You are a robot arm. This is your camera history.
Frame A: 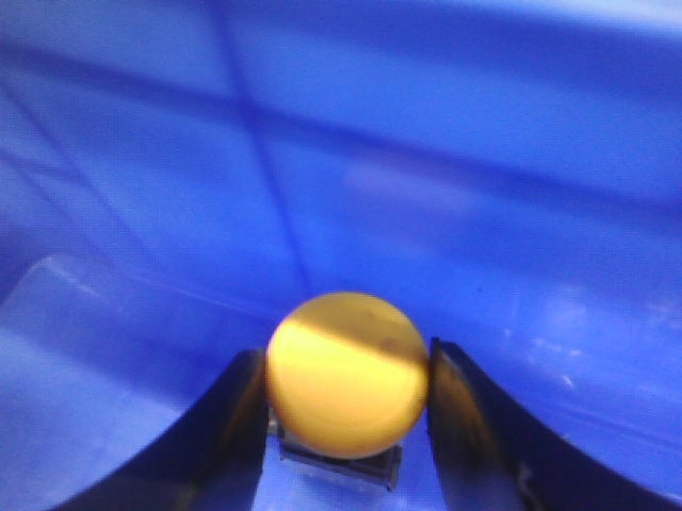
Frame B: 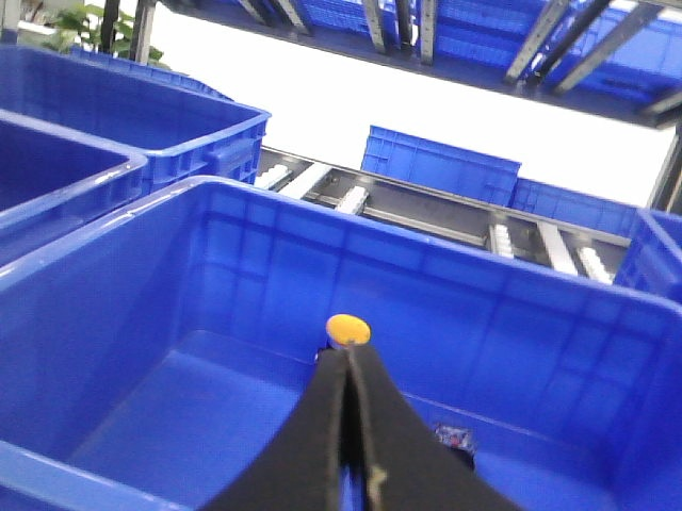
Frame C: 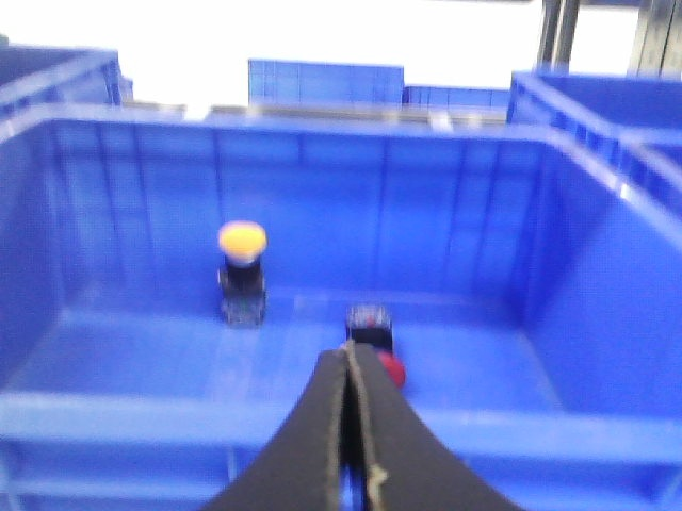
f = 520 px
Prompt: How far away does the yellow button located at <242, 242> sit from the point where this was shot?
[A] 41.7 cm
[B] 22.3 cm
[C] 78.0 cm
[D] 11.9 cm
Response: [A] 41.7 cm

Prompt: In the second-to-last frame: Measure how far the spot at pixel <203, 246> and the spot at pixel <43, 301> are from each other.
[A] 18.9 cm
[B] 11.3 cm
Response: [A] 18.9 cm

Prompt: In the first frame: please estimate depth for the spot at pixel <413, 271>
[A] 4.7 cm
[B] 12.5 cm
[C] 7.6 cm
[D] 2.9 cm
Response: [B] 12.5 cm

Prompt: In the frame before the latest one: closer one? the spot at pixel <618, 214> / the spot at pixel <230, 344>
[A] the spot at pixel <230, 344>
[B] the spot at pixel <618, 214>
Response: [A] the spot at pixel <230, 344>

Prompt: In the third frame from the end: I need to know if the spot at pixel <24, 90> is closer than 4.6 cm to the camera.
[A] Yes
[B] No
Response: [B] No

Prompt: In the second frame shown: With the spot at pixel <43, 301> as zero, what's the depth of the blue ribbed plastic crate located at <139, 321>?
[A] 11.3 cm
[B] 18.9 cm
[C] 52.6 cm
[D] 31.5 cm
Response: [A] 11.3 cm

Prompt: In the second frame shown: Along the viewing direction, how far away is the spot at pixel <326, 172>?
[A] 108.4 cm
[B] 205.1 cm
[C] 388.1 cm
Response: [A] 108.4 cm

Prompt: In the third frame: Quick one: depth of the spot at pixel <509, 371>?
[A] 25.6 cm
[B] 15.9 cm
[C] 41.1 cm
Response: [C] 41.1 cm

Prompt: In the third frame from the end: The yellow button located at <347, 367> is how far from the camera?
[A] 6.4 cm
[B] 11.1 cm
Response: [B] 11.1 cm

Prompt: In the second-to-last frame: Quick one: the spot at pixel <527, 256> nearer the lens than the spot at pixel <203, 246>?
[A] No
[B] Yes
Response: [A] No

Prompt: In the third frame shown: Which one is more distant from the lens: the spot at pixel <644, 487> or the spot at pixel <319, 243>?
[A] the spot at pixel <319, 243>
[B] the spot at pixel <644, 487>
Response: [A] the spot at pixel <319, 243>

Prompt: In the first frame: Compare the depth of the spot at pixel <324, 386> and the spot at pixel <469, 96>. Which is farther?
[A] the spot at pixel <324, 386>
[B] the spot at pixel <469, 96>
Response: [A] the spot at pixel <324, 386>

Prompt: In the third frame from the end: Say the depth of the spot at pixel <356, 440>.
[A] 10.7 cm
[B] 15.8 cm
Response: [A] 10.7 cm

